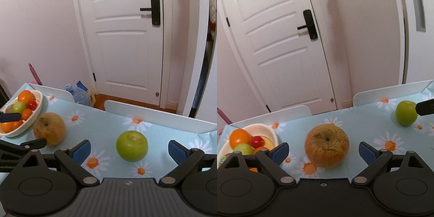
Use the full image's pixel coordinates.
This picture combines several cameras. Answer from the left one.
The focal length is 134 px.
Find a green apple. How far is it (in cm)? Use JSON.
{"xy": [131, 145], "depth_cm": 19.8}
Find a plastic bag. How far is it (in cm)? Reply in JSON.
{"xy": [80, 93], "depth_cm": 101.9}
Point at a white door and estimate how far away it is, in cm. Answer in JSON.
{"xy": [127, 45], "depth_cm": 106.5}
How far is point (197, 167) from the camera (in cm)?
7.1
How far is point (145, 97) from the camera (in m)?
1.395
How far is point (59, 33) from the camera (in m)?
0.917
